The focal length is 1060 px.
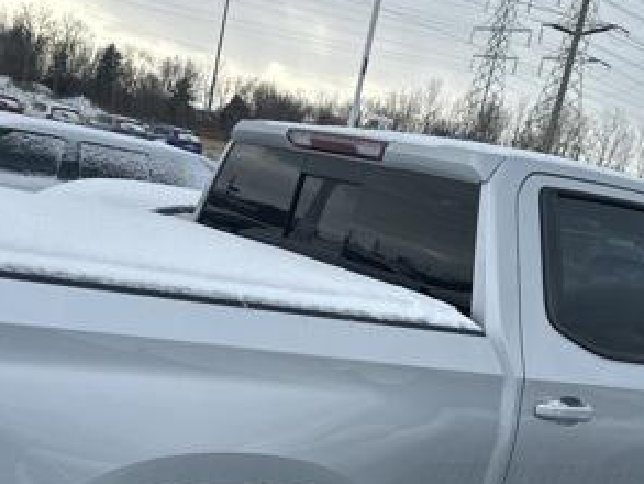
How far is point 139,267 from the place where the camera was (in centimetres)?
244

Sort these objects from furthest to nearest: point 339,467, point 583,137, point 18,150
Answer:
point 583,137 → point 18,150 → point 339,467

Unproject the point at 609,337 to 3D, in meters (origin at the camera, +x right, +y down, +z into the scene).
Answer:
(0.92, 0.31, 3.41)

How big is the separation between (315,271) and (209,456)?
0.83m

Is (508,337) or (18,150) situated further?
(18,150)

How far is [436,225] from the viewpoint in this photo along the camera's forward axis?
3.38m

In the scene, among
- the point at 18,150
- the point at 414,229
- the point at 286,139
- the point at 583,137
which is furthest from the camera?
the point at 583,137

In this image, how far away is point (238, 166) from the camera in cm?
436

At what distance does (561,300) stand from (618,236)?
0.44 metres

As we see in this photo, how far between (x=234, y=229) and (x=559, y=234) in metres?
1.38

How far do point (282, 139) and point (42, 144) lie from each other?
253 inches

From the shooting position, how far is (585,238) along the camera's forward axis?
11.4 ft

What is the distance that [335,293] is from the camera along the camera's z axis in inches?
109

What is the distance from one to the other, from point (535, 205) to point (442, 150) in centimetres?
35

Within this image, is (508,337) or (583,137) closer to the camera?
(508,337)

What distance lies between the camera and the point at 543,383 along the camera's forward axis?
10.2 feet

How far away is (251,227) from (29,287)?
1.95m

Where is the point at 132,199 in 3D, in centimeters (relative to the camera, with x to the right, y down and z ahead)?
(-139, -31, 778)

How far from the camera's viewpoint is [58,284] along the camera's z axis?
2.25 meters

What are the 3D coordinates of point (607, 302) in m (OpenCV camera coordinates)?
(0.92, 0.20, 3.46)

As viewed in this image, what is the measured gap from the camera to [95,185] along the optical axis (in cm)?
810

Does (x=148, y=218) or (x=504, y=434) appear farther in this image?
(x=148, y=218)

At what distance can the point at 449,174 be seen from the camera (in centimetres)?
338
